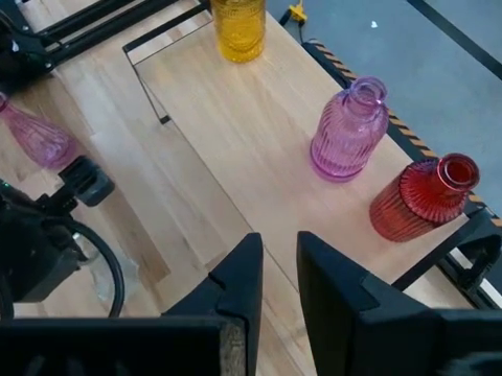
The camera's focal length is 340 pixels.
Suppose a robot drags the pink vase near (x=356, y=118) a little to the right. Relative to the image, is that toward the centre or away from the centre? away from the centre
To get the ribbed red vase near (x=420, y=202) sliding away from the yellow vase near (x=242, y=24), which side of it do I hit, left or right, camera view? left
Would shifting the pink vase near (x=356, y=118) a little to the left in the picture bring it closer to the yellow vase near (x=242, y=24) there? yes
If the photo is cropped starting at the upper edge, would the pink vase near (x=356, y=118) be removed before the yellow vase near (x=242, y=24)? no
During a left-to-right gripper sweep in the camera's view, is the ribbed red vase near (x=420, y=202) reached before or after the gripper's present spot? after
